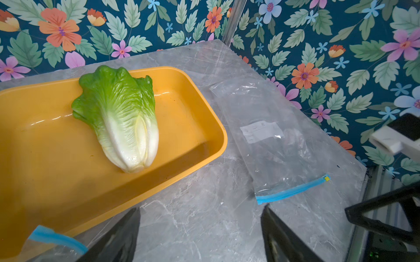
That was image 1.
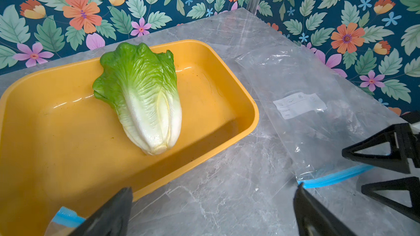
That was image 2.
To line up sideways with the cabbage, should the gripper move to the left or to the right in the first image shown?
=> left
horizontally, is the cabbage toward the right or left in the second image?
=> left
